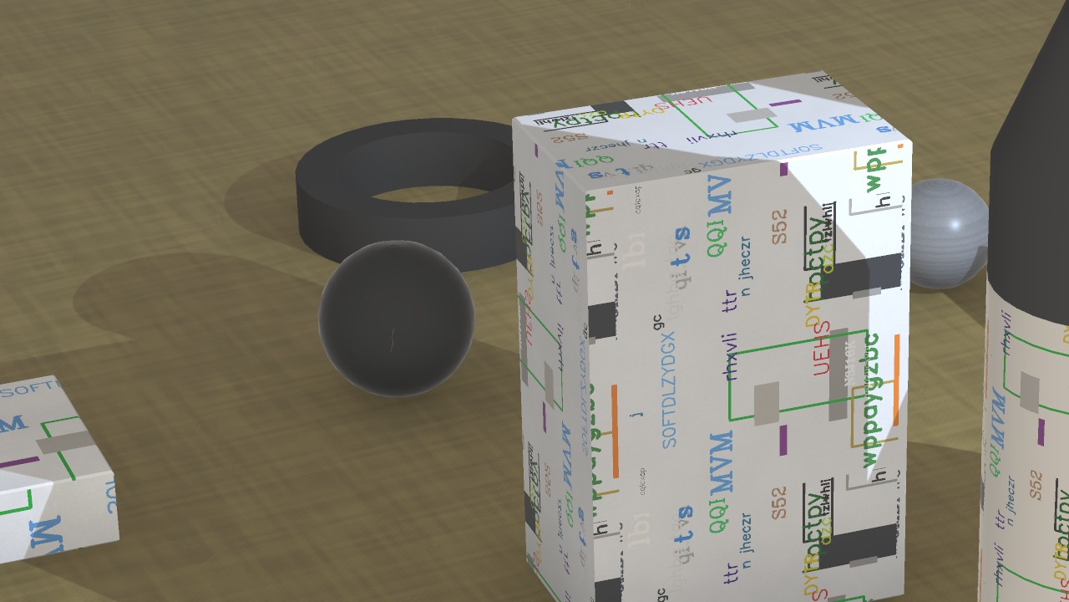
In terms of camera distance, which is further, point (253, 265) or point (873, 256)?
point (253, 265)

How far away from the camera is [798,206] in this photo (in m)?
1.021

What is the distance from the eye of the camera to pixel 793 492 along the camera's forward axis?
106.0 cm

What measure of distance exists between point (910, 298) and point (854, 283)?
26.7cm

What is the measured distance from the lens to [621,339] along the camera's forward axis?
3.340ft

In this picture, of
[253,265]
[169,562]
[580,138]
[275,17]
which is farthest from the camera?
[275,17]

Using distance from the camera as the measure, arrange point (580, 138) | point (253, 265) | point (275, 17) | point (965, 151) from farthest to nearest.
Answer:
point (275, 17), point (965, 151), point (253, 265), point (580, 138)

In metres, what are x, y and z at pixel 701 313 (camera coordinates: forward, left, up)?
(1.024, -0.050, -0.004)

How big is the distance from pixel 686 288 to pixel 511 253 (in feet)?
1.077

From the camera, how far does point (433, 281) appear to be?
1207 millimetres

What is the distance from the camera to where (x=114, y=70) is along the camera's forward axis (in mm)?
1556

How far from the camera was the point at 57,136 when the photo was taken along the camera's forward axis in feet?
4.861

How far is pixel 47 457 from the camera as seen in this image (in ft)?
3.732

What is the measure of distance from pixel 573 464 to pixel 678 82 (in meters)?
0.497

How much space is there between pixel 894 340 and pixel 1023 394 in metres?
0.118

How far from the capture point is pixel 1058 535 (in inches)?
37.14

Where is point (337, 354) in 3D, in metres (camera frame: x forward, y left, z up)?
(1.213, 0.070, -0.019)

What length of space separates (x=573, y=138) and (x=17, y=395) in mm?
256

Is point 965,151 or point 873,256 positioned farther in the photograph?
point 965,151

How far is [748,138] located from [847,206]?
36 millimetres

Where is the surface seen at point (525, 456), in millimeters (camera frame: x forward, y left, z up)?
(1098, 3, -50)

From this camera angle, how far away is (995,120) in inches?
57.76
